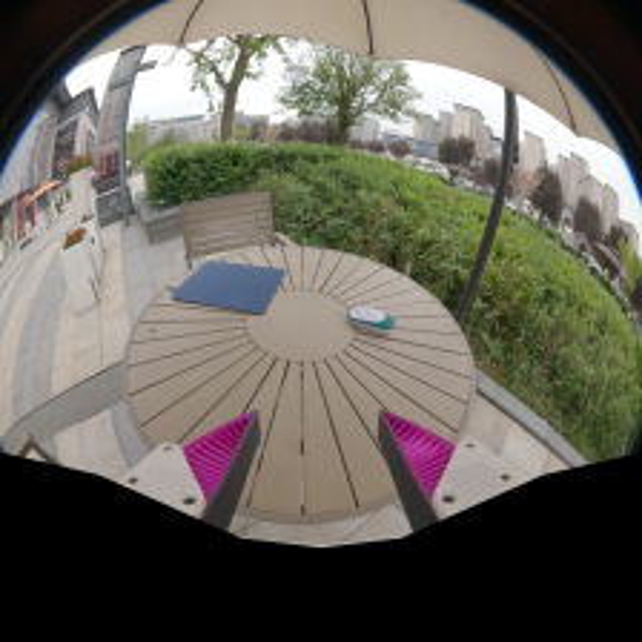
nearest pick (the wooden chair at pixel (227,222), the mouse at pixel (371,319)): the mouse
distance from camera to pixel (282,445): 32.7 cm
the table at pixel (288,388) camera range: 40.8 cm
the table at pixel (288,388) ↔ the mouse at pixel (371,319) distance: 23.3 cm
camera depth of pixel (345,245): 228.1 cm
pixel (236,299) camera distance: 57.4 cm
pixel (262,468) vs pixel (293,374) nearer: pixel (262,468)
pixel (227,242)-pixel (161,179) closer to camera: pixel (227,242)
